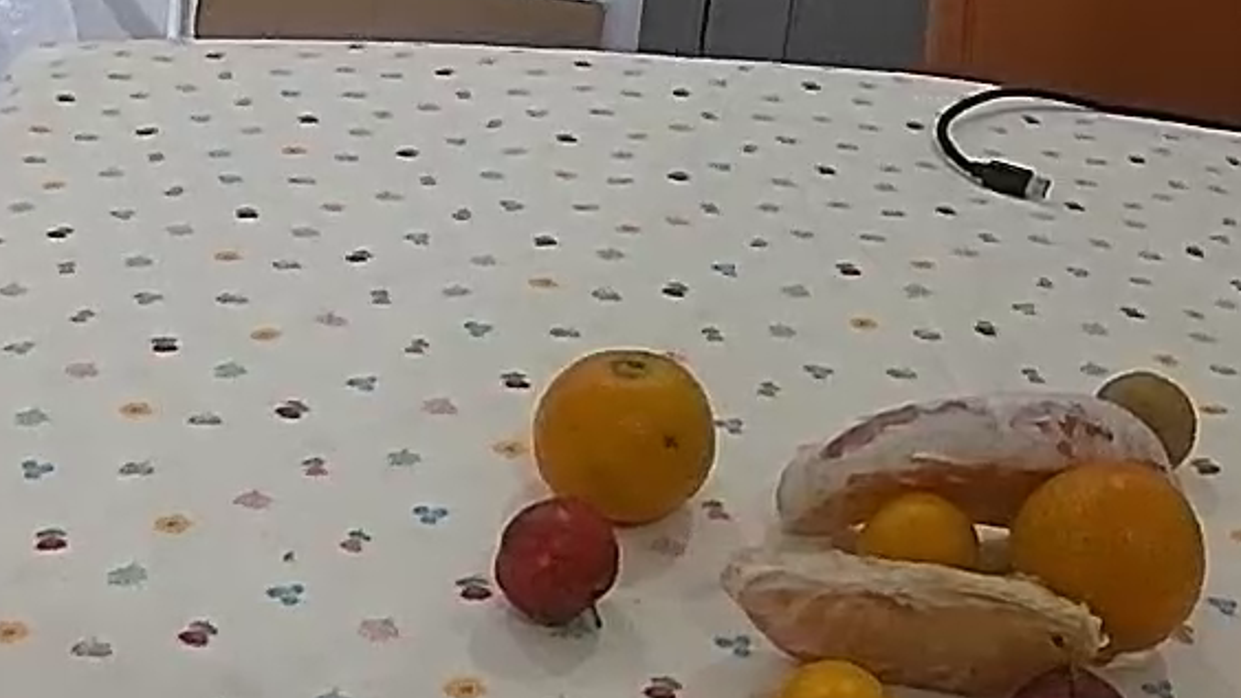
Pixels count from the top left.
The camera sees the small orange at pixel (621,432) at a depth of 13 inches.
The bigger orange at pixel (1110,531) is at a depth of 12 inches.
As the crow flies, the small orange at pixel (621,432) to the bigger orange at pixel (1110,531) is 4 inches.
